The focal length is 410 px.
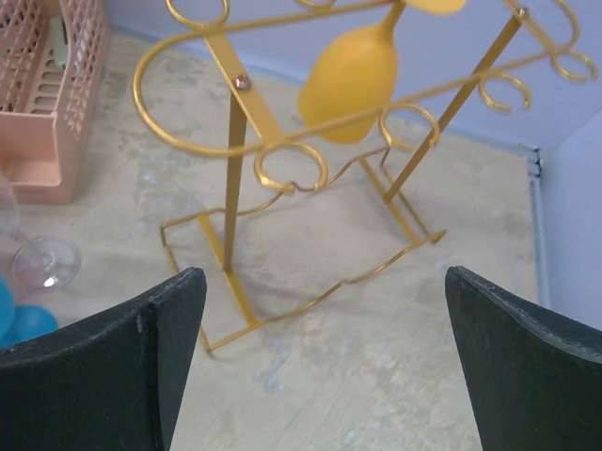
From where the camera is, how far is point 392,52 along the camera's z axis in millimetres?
334

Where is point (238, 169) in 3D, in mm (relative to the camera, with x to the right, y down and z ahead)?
(-42, -38, 286)

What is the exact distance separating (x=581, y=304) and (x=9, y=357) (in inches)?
25.64

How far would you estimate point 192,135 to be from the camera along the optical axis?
603 mm

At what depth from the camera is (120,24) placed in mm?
675

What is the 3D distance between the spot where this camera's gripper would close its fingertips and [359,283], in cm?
39.6

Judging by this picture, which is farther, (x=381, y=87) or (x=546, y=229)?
(x=546, y=229)

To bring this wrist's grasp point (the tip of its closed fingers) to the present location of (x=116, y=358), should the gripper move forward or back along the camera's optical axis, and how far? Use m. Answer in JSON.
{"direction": "back", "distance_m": 0.060}

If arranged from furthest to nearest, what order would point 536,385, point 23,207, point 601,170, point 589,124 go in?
point 589,124 > point 601,170 > point 23,207 > point 536,385

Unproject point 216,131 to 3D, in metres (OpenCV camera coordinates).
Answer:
(-0.122, -0.139, 0.613)

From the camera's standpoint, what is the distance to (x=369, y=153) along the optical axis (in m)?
0.63

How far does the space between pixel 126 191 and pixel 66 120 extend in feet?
0.34

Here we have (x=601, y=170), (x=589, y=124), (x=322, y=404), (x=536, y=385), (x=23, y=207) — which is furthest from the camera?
(x=589, y=124)

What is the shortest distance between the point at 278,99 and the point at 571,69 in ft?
1.44

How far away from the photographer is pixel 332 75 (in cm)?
34.7

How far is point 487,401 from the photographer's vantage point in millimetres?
107

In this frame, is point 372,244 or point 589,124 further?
point 589,124

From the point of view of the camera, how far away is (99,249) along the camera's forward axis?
0.51 meters

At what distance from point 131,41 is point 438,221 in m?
0.56

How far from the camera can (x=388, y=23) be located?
304 mm

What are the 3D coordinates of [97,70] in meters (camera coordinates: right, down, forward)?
(-0.294, -0.225, 0.615)

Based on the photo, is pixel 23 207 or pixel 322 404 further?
pixel 23 207

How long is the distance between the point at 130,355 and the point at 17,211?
0.36 m

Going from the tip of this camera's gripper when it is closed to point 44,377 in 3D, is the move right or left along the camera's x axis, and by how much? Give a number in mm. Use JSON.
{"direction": "left", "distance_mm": 50}

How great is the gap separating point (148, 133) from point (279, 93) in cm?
21.3

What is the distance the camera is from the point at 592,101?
607mm

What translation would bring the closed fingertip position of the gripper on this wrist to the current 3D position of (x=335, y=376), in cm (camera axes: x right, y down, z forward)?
(3.2, 16.0, 32.6)
